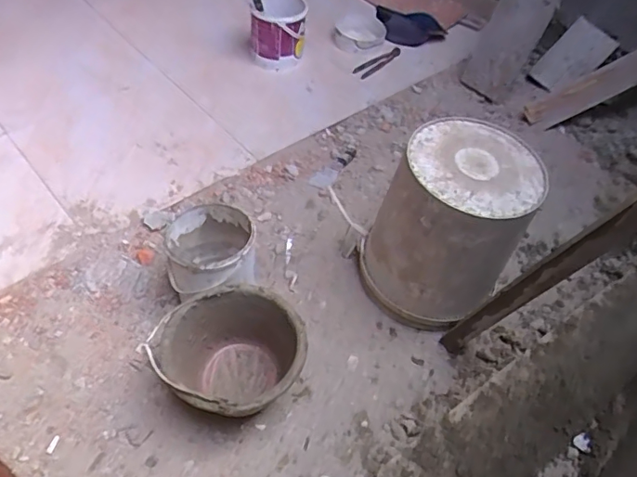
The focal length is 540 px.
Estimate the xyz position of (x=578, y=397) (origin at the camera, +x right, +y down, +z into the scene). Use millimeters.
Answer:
(501, 306, 1036)

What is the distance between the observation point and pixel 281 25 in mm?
1526

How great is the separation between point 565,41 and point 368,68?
0.567 m

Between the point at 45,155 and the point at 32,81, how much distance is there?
34.4cm

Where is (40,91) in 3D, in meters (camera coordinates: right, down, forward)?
(-0.803, -0.425, 1.555)

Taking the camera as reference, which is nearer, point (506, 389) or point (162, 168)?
point (506, 389)

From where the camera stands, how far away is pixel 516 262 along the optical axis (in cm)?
130.3

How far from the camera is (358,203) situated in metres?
1.350

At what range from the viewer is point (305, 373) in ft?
3.477

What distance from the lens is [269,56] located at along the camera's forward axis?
63.02 inches

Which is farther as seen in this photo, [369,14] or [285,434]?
[369,14]

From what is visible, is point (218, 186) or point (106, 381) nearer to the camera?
point (106, 381)

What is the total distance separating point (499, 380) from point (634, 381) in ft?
0.870

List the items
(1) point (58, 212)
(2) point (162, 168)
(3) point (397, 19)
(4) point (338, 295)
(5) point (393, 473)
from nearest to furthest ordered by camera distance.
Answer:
1. (5) point (393, 473)
2. (4) point (338, 295)
3. (1) point (58, 212)
4. (2) point (162, 168)
5. (3) point (397, 19)

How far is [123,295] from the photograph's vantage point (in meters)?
1.172

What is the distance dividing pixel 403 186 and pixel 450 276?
18.9 centimetres

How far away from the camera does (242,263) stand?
40.35 inches

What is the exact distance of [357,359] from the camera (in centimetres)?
108.2

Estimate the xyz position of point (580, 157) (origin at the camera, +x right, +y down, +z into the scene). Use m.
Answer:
(0.717, -0.222, 1.473)

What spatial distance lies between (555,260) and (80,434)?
2.866 ft

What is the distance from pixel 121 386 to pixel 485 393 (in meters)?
0.698

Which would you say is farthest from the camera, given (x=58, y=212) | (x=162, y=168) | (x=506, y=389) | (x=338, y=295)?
(x=162, y=168)

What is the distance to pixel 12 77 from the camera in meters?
1.582
